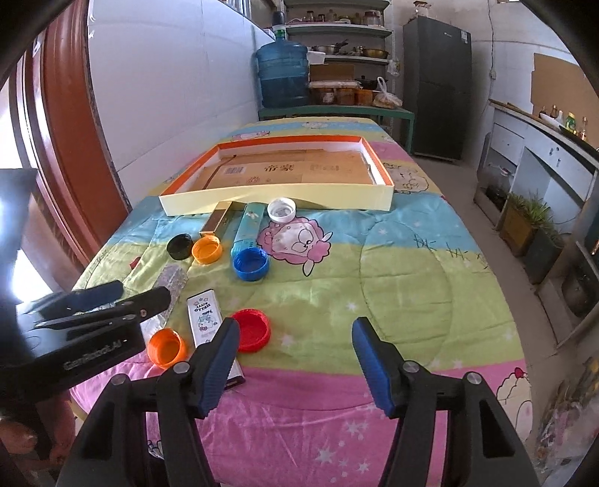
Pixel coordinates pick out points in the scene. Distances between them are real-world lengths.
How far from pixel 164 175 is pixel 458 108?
239.7cm

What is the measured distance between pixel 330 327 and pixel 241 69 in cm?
106.7

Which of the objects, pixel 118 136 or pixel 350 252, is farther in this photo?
pixel 118 136

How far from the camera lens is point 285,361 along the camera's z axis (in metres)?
0.141

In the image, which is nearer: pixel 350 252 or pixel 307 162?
pixel 350 252

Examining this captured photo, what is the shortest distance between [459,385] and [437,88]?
92.30 inches

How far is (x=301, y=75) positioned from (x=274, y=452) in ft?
4.418

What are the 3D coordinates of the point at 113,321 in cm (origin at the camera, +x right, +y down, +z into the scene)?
(-9.5, 3.1, 8.8)

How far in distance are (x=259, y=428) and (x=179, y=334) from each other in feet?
0.312

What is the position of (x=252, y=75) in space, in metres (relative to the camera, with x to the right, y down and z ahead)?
(-0.221, -0.923, 0.847)

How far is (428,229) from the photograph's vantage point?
229 mm

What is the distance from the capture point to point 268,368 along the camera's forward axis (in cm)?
13.8

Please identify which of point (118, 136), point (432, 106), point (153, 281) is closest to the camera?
point (153, 281)

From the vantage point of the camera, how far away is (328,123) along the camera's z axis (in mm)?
647

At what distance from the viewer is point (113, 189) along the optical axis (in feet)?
0.899

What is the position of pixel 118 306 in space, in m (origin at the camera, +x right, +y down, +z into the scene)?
(-0.106, 0.027, 0.104)

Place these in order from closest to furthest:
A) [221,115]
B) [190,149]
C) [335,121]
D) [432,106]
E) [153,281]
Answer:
[153,281] < [190,149] < [221,115] < [335,121] < [432,106]

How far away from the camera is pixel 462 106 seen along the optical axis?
4.445 feet

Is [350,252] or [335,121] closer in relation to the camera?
[350,252]

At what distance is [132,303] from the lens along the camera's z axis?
0.118 m

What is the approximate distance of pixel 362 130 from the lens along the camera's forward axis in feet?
1.876

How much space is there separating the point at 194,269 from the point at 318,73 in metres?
1.285

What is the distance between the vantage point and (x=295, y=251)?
0.215m
